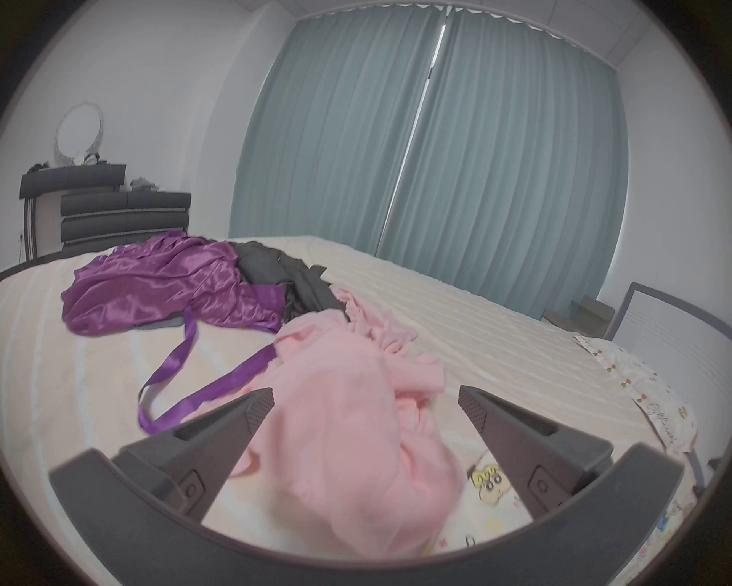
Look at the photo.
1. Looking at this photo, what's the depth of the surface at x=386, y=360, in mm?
I'd say 156 mm.
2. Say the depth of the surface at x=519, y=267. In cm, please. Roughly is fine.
Depth: 107 cm.
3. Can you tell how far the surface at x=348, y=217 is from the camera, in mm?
About 1394 mm.
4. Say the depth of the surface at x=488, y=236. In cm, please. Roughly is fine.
It's roughly 110 cm from the lens.
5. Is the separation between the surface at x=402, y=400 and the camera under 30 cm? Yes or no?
yes
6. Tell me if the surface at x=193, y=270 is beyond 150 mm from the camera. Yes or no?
yes
